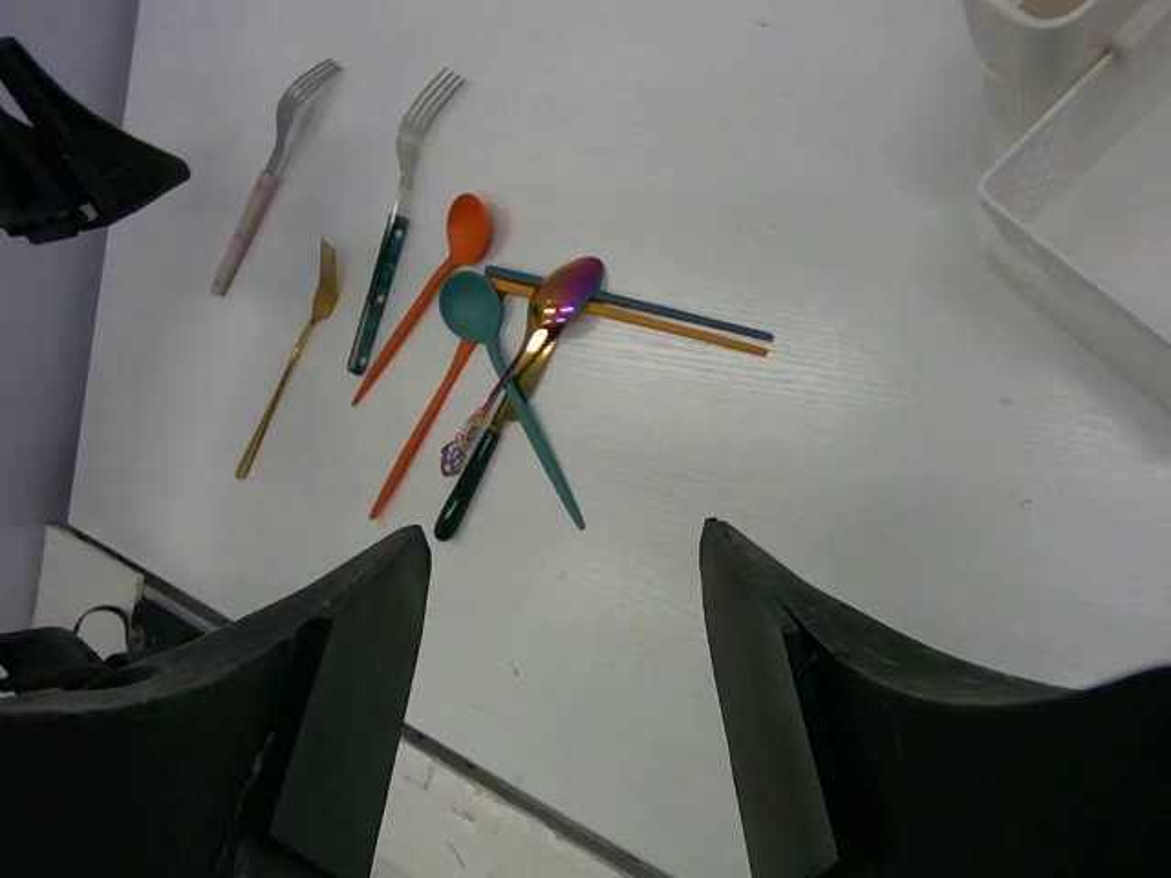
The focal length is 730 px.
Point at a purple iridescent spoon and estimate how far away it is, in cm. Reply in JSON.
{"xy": [558, 300], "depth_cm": 41.4}
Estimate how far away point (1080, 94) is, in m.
0.222
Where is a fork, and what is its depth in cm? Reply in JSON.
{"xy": [295, 99], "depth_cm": 55.1}
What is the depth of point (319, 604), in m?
0.099
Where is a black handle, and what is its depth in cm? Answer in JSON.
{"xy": [396, 233], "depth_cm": 49.0}
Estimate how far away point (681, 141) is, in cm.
39.4
